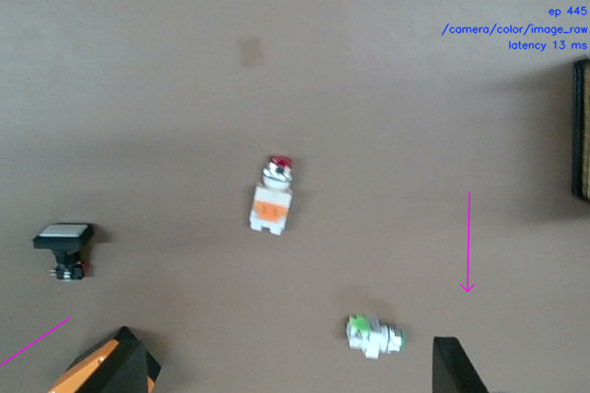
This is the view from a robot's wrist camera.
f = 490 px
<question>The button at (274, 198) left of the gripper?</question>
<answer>yes</answer>
